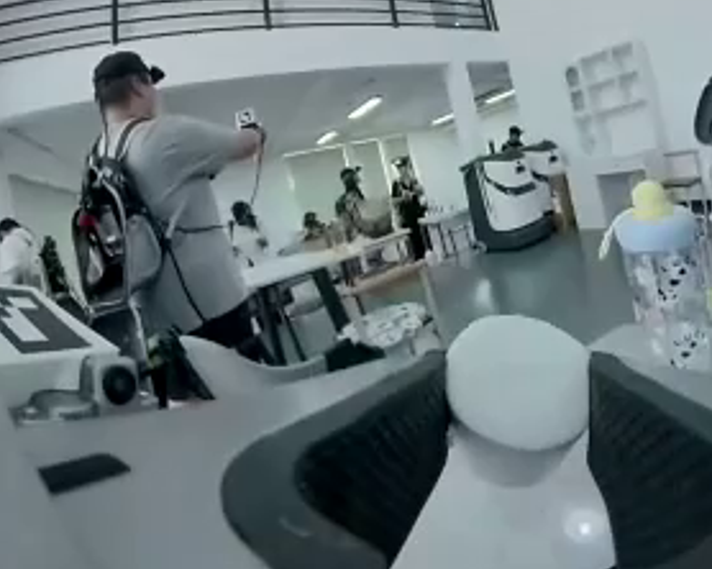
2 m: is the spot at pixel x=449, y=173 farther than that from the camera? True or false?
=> true
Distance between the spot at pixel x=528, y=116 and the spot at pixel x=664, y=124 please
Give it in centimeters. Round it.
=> 179
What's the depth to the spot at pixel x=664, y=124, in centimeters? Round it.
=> 258
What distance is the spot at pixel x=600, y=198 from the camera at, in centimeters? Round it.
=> 332
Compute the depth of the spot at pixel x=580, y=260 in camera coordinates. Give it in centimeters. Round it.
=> 286
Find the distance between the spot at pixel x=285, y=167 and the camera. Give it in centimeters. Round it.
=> 492
